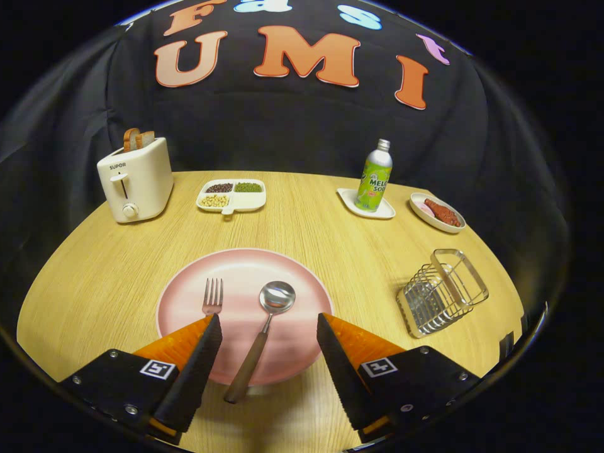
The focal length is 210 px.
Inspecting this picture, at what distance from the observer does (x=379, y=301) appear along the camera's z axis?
0.857 feet

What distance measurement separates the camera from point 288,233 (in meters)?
0.371

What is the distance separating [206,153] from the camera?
0.658m

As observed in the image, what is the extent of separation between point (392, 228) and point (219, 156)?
2.063 ft

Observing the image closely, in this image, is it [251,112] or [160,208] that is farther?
[251,112]

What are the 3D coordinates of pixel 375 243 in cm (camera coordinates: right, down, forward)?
(14.5, 3.5, 38.3)

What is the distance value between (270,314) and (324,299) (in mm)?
68

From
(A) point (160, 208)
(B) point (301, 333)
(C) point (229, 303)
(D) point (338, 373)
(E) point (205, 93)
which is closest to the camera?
(D) point (338, 373)

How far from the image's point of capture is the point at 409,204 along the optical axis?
1.876 feet

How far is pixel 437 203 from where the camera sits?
0.578m

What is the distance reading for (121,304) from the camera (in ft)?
0.571

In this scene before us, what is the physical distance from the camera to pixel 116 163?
237 mm

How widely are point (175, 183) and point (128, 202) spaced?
23.2cm

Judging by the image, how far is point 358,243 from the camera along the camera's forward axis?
1.229ft

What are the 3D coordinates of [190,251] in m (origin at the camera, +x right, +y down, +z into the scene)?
(-0.176, 0.046, 0.291)

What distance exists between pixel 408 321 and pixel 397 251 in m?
0.176

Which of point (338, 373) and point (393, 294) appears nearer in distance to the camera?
point (338, 373)

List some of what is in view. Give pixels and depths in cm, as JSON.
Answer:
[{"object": "oval dish", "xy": [437, 212], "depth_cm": 50.7}, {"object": "plate", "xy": [302, 296], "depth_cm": 24.8}, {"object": "small tray", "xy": [384, 211], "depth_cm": 48.9}, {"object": "table", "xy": [100, 277], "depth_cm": 19.7}]
